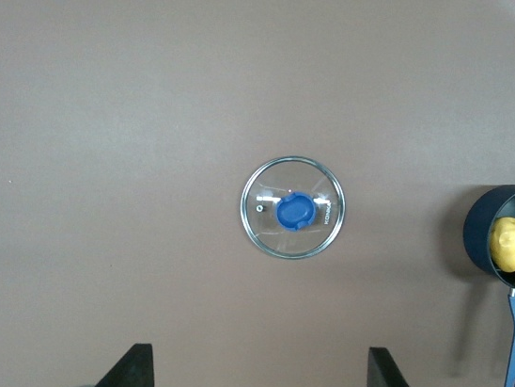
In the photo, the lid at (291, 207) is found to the right of the gripper.
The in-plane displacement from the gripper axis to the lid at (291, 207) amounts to 2.2 centimeters right and 6.1 centimeters up.
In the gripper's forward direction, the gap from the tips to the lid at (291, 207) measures 41.2 centimeters.
